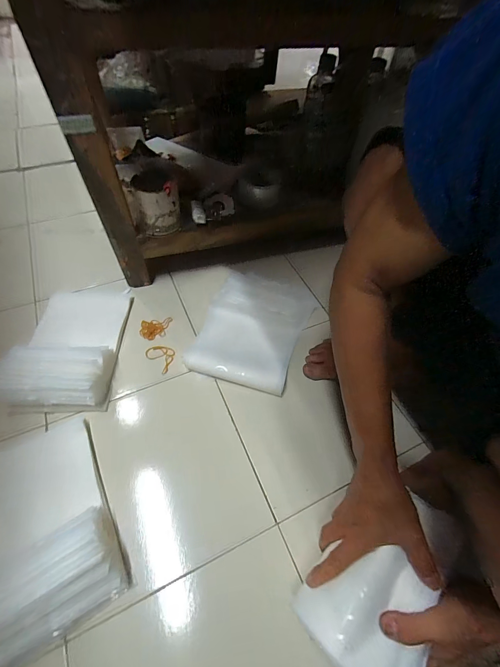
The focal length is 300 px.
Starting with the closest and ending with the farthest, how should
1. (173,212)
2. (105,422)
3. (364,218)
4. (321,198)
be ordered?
(364,218) → (105,422) → (173,212) → (321,198)

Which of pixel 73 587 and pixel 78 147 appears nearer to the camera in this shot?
pixel 73 587

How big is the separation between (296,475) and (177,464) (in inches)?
8.14

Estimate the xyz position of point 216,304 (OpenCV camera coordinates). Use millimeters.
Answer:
(-75, -65, 659)

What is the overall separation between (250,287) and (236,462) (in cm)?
35.9

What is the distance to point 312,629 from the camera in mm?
310

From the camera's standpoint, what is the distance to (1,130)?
1.077m

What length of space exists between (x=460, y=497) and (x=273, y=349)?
0.364 m

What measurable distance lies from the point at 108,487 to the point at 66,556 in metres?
0.110

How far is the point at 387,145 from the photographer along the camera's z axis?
12.77 inches

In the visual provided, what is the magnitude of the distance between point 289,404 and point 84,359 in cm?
37.8

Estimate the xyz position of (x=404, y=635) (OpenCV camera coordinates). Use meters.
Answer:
(0.152, 0.297, 0.293)

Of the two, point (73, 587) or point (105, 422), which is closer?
point (73, 587)

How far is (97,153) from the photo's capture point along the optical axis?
467 mm

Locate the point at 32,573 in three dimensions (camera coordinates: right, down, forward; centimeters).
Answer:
(-26.7, 29.4, 36.5)

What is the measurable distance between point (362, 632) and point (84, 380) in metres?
0.494

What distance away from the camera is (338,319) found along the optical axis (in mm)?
362

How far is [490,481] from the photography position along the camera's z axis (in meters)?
0.365

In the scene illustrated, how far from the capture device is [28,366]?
51.8 cm

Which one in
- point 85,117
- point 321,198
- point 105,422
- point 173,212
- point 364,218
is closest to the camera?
point 364,218

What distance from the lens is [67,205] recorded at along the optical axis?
1.116 meters

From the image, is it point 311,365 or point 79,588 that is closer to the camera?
point 79,588

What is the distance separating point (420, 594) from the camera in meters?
0.307
